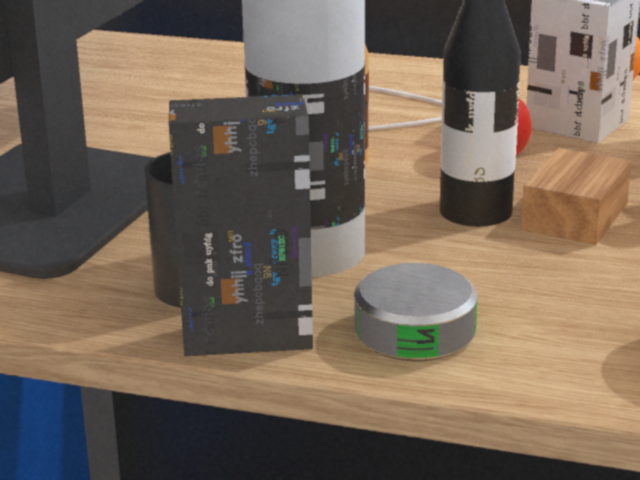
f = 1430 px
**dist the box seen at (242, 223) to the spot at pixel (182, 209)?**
0.040 m

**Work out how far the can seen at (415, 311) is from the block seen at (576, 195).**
0.218 m

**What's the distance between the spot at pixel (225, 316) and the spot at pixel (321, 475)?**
1.049 m

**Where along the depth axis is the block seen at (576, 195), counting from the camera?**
1.106 m

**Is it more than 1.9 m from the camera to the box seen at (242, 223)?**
no

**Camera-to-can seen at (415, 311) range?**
0.956 m

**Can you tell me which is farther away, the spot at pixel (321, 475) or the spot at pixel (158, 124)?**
the spot at pixel (321, 475)

